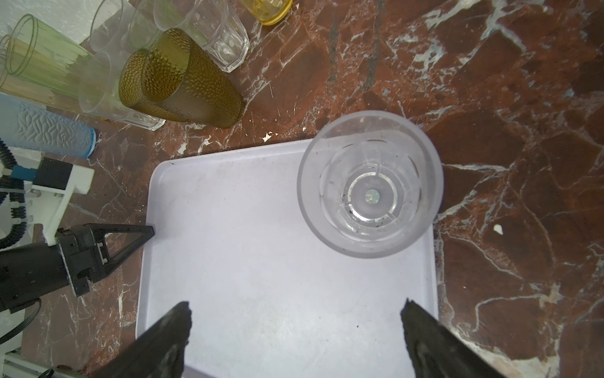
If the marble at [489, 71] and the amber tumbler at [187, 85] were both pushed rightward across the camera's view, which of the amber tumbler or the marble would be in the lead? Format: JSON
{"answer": "the marble"}
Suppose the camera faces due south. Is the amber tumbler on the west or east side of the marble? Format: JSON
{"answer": "east"}
